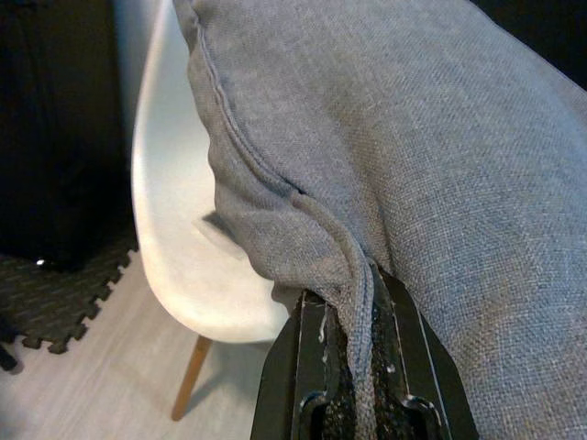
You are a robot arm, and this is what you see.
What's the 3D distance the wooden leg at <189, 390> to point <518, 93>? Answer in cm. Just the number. 79.2
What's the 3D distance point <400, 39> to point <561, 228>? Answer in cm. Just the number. 8.5
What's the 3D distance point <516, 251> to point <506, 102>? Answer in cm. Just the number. 5.4
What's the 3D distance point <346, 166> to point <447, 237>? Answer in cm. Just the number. 4.0
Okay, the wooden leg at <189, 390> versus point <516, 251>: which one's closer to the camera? point <516, 251>
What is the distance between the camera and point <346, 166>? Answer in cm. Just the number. 12.2
